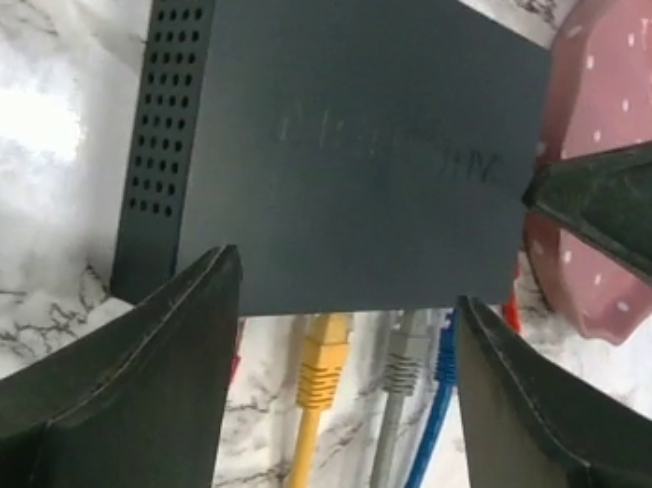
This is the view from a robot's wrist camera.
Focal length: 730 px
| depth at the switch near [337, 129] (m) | 0.195 |
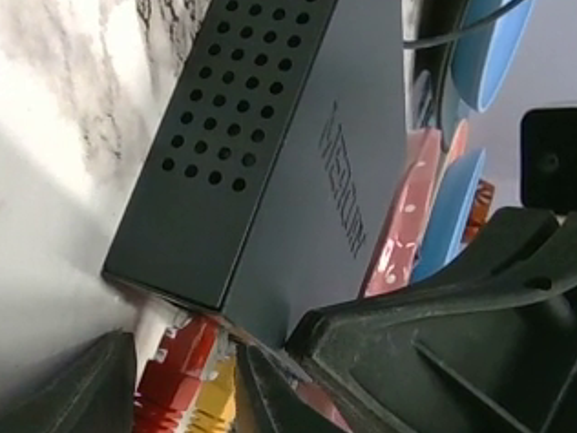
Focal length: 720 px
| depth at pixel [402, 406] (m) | 0.193 |
